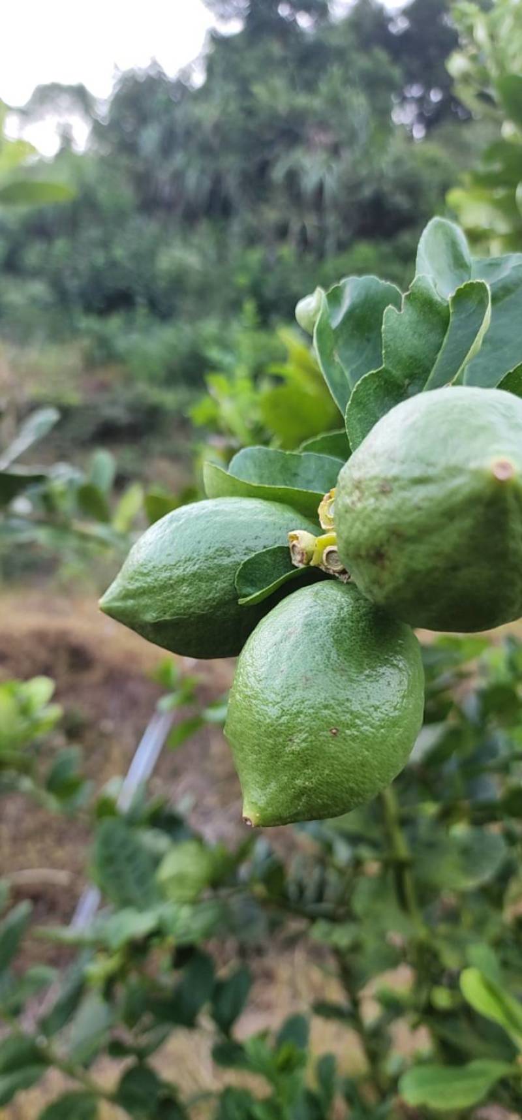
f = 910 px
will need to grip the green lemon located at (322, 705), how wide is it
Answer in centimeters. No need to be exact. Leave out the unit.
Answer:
6
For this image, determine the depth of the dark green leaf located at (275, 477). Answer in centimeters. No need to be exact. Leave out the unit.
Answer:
30
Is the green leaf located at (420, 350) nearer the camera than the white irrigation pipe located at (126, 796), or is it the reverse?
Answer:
green leaf
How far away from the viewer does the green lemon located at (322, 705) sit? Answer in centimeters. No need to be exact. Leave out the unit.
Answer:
23
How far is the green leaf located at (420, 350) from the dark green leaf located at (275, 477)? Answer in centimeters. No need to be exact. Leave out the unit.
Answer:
7
